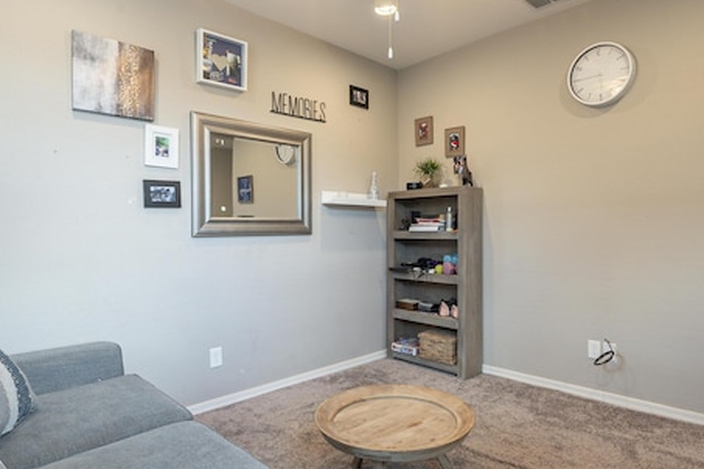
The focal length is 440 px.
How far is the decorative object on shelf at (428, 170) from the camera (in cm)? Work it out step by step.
Edge pixels: (428, 157), (428, 187)
Physical size ≈ 24.7 cm
Apparent size = 187 − 157 = 30 px
Distance = focal length × physical size / apparent size = 440 × 24.7 / 30 = 362.3 cm
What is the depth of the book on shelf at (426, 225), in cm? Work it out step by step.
Edge pixels: (409, 225), (444, 225)
Physical size ≈ 28.5 cm
Apparent size = 444 − 409 = 35 px
Distance = focal length × physical size / apparent size = 440 × 28.5 / 35 = 358.3 cm
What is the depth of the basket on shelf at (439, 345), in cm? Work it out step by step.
Edge pixels: (418, 347), (456, 347)
Physical size ≈ 29.8 cm
Apparent size = 456 − 418 = 38 px
Distance = focal length × physical size / apparent size = 440 × 29.8 / 38 = 345.1 cm
